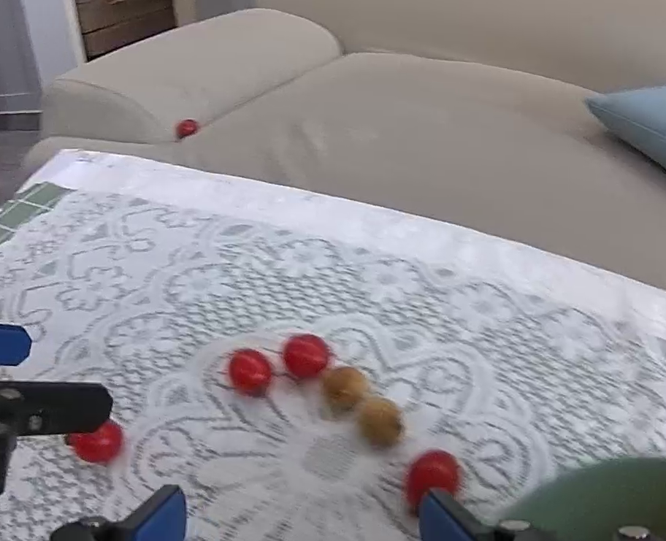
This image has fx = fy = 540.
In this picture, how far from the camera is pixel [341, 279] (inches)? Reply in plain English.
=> The depth of pixel [341, 279] is 17.5 in.
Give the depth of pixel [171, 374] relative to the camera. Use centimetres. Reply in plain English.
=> The distance between the lens and pixel [171, 374] is 36.1 cm.
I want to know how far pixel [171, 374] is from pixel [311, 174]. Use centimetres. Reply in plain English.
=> Measured in 3D, the distance from pixel [171, 374] to pixel [311, 174] is 33.1 cm.
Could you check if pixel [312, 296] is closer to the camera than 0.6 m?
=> Yes.
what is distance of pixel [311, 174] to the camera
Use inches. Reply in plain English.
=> Relative to the camera, pixel [311, 174] sits at a depth of 24.6 in.
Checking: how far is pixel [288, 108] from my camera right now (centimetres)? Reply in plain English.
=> Pixel [288, 108] appears at a camera distance of 78.6 cm.
